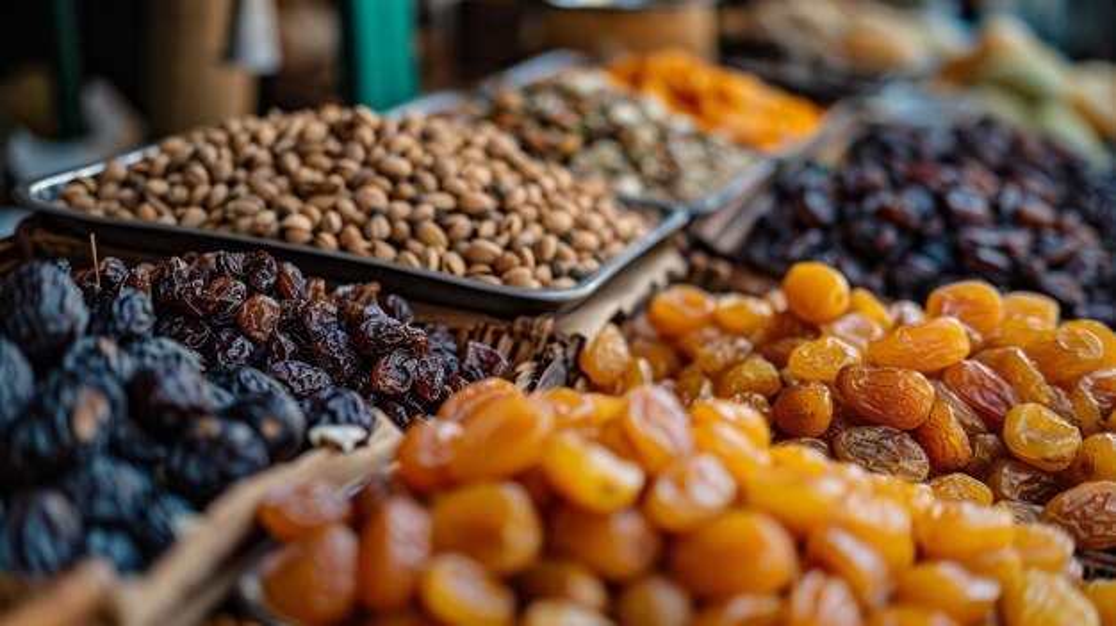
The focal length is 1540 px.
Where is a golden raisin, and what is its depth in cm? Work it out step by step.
Location: (731, 550)
Edge pixels: (669, 562), (795, 551)
Size in pixels = √((795 - 669)² + (562 - 551)²) = 126 px
Actual size ≈ 2.6 cm
Distance = focal length · actual size / size in pixels = 1540 · 2.6 / 126 = 31.8 cm
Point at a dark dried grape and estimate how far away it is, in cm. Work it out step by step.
Location: (214, 459)
Edge pixels: (168, 478), (259, 437)
Size in pixels = √((259 - 168)² + (478 - 437)²) = 100 px
Actual size ≈ 2.2 cm
Distance = focal length · actual size / size in pixels = 1540 · 2.2 / 100 = 33.9 cm
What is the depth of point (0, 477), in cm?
33.5
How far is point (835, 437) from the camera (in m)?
0.416
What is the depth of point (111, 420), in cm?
34.1
